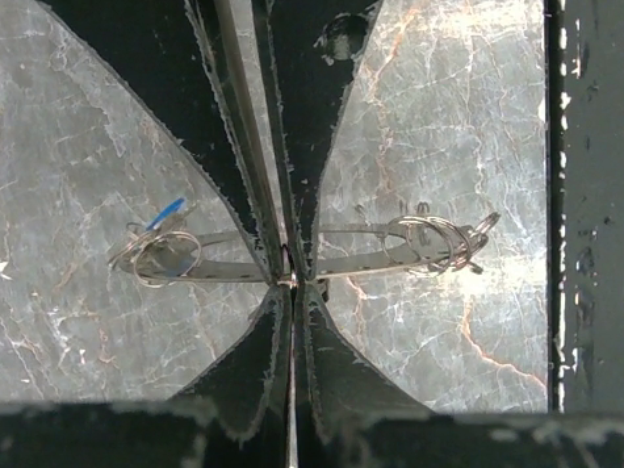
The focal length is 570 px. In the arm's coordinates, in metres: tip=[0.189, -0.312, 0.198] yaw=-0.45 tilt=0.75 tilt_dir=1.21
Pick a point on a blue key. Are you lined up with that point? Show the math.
Blue key: pixel (178, 204)
Spot straight below the gripper: (324, 211)
Gap right in the picture ≈ -0.087 m
Gap up in the picture ≈ 0.005 m
Picture right, in the arm's axes = (cos(yaw), sin(yaw)) = (cos(-0.45), sin(-0.45)) = (0.900, -0.435)
Picture up, in the arm's axes = (-sin(yaw), cos(yaw)) = (0.435, 0.900)
Move = gap right × picture right + gap up × picture up = -0.087 × (0.900, -0.435) + 0.005 × (0.435, 0.900) = (-0.076, 0.042) m
New position = tip + move = (0.189, -0.312) + (-0.076, 0.042) = (0.113, -0.270) m
Length of the move = √((-0.076)² + 0.042²) = 0.087 m
Lined up (within 0.02 m)? 0.087 ≥ 0.02, so no
